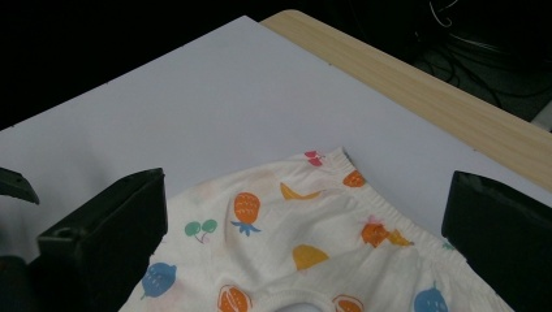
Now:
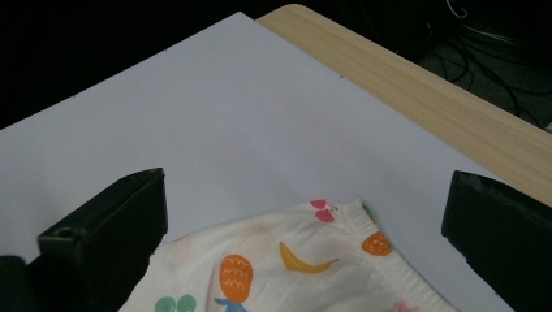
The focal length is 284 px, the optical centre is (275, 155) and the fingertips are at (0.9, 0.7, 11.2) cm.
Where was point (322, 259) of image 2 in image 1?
[313, 191]
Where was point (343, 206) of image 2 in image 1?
[329, 154]
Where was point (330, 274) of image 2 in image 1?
[318, 200]
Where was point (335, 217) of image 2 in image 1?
[323, 163]
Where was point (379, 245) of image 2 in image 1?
[356, 179]
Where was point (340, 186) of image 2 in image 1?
[328, 142]
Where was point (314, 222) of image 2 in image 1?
[307, 167]
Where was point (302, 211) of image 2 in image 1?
[298, 159]
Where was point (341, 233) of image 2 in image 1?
[328, 174]
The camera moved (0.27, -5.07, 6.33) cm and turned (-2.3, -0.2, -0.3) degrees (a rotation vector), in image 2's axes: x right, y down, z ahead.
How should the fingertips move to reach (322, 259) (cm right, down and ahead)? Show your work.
Match in image 1: (313, 191)
Lens distortion: small
With the camera's turn undone = (313, 191) rotated by (2.3, 0.2, 0.3) degrees = (314, 180)
Disparity in y = 180 - 259 = -79 px
Pixels from centre = 180 - 155 = 25 px
Depth = (focal length × move down - pixels from centre × move ahead) / disparity = (284 × (-5.07) - 25 × 6.33) / (-79) = (-1439.88 - 158.25) / (-79) = -1598.13 / (-79) = 20.2 cm
Right of the camera = (x - centre x) × depth / focal length = (322 - 275) × 20.2 / 284 = 3.3 cm
Down from the camera = (y - centre y) × depth / focal length = (259 - 155) × 20.2 / 284 = 7.4 cm
Offset = (right, down, depth) - fingertips = (3.3, 7.4, 20.2) - (0.9, 0.7, 11.2) = (2.4, 6.7, 9.0) cm
Between the fingers? no
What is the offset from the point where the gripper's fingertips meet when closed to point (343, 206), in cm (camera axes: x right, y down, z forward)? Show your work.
Match in image 1: (329, 154)
Lens distortion: small
With the camera's turn undone = (329, 154) rotated by (2.3, 0.2, 0.3) degrees = (330, 143)
Disparity in y = 143 - 206 = -63 px
Pixels from centre = 143 - 155 = -12 px
Depth = (focal length × move down - pixels from centre × move ahead) / disparity = (284 × (-5.07) - (-12) × 6.33) / (-63) = (-1439.88 - (-75.96)) / (-63) = -1363.92 / (-63) = 21.6 cm
Right of the camera = (x - centre x) × depth / focal length = (343 - 275) × 21.6 / 284 = 5.2 cm
Down from the camera = (y - centre y) × depth / focal length = (206 - 155) × 21.6 / 284 = 3.9 cm
Offset = (right, down, depth) - fingertips = (5.2, 3.9, 21.6) - (0.9, 0.7, 11.2) = (4.3, 3.2, 10.4) cm
Between the fingers? no
